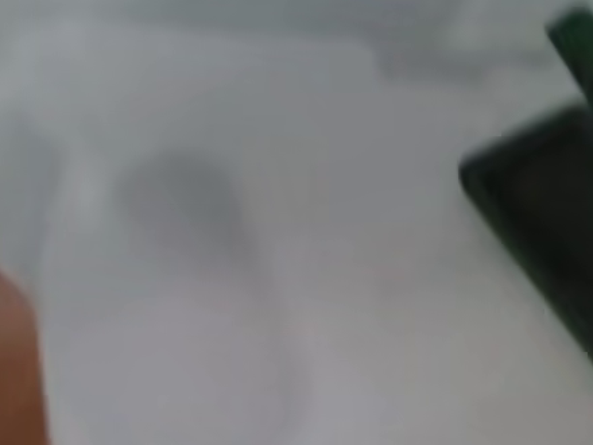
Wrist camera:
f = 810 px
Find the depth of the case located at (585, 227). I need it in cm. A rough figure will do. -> Approx. 34 cm
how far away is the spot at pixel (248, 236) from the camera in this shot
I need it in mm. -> Approx. 396 mm
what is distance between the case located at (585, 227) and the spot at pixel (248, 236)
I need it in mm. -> Approx. 151 mm
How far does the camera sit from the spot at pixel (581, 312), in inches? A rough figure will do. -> Approx. 13 in
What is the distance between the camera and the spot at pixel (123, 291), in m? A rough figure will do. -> Approx. 0.40 m
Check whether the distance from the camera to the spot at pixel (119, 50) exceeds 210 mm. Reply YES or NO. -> YES
